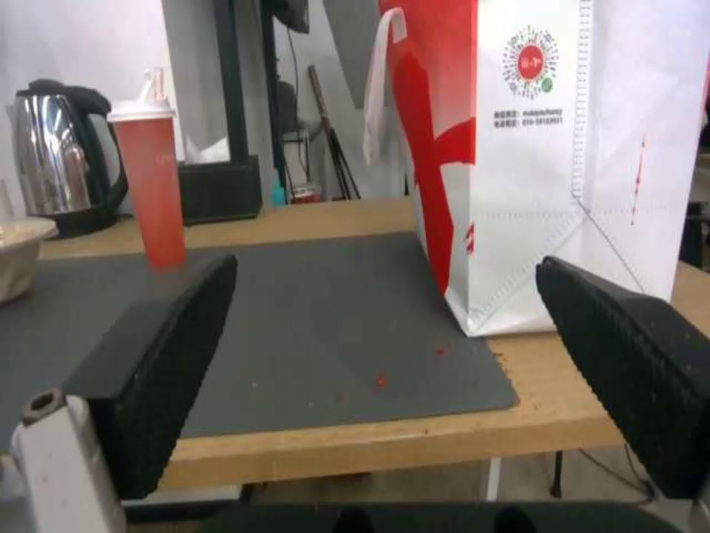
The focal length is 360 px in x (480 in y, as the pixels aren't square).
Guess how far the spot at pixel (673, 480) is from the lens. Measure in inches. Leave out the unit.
2.9
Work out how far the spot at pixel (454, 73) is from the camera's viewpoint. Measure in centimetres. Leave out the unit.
32.5
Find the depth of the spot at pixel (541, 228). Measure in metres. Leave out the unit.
0.325
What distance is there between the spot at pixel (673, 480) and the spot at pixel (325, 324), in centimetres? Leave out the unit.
33.8
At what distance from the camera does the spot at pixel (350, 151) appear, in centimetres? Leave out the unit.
310.1
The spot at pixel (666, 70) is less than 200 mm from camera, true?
no
